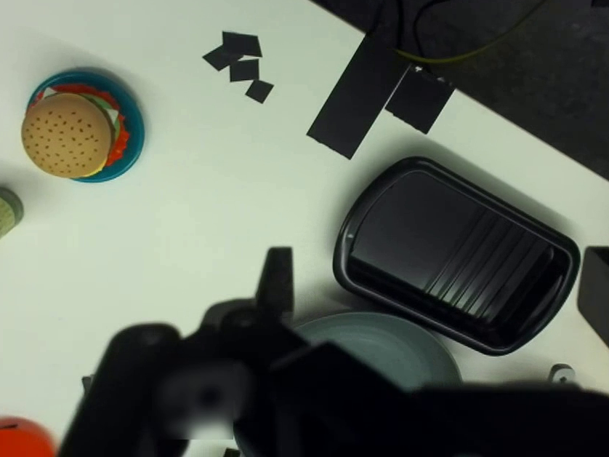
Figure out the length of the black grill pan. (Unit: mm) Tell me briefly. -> Somewhere around 239mm.
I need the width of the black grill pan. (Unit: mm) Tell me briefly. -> Probably around 150mm.
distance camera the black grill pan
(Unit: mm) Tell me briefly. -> I'd say 546mm.
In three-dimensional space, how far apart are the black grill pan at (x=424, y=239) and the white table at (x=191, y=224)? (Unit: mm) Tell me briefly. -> Somewhere around 234mm.
